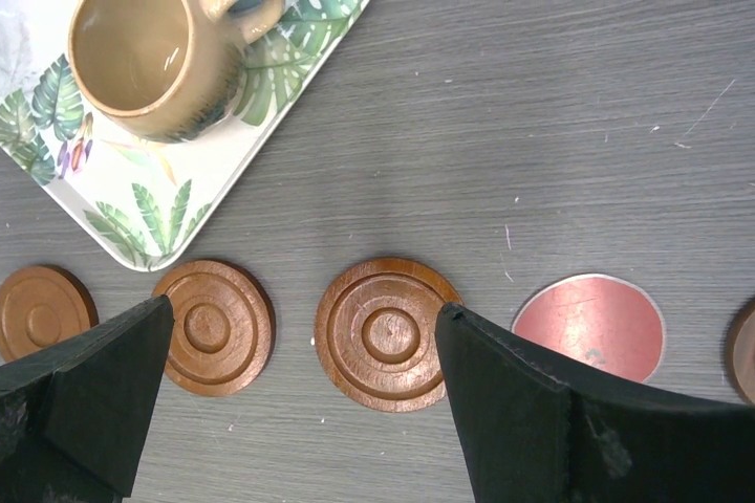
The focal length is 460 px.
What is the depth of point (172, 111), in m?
0.263
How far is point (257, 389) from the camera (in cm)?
35.9
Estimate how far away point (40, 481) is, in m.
0.078
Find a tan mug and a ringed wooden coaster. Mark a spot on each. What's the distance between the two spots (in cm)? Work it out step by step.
Tan mug: at (156, 49), depth ≈ 32.0 cm
Ringed wooden coaster: at (382, 303), depth ≈ 31.7 cm
Gap across the image ≈ 24.0 cm
Depth gap = 32.0 − 31.7 = 0.3 cm
Straight-line distance = √(gap across the image² + depth gap²) = √(24.0² + 0.3²) = 24.0 cm
